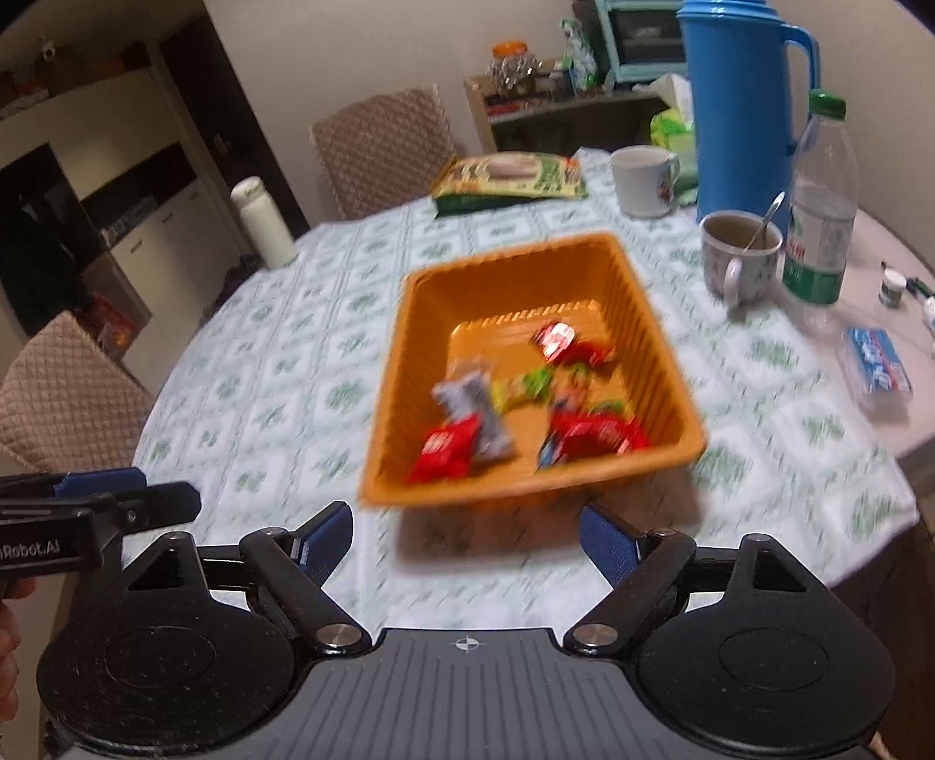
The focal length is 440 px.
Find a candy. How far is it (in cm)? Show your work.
Position in the image: (446, 455)
Edges: (423, 444), (471, 456)
Span in the image = √((471 − 423)² + (456 − 444)²) = 49 px
Physical span ≈ 3.4 cm
Distance = focal length × physical span / span in the image = 440 × 3.4 / 49 = 30.5 cm
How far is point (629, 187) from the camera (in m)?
0.488
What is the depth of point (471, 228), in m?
0.618
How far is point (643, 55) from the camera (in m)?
0.888
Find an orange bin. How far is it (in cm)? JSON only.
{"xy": [485, 304], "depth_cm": 43.8}
